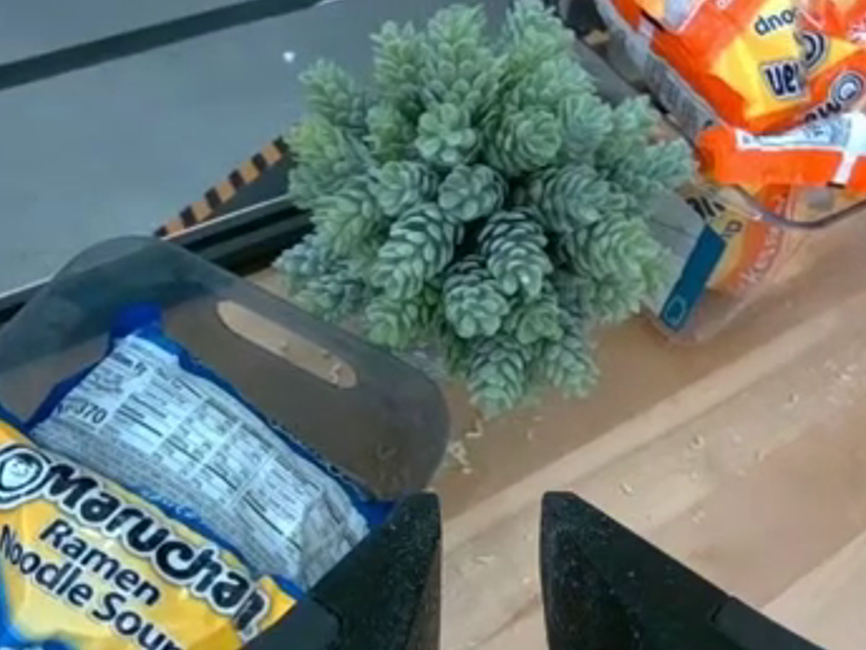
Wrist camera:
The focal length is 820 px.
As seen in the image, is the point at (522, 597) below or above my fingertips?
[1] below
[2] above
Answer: 1
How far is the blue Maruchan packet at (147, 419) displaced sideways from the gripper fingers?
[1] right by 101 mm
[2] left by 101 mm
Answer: 2
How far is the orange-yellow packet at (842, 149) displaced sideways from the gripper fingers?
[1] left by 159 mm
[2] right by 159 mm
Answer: 2
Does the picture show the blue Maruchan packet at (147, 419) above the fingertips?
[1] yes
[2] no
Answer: 1
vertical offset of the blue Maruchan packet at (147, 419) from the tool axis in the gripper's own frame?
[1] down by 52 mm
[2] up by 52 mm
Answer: 1
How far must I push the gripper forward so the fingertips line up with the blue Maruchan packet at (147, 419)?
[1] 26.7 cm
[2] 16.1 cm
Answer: 2
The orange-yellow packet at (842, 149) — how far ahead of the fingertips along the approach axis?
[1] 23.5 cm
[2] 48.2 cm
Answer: 1
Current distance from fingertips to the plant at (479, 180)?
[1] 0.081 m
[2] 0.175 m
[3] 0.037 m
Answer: 2
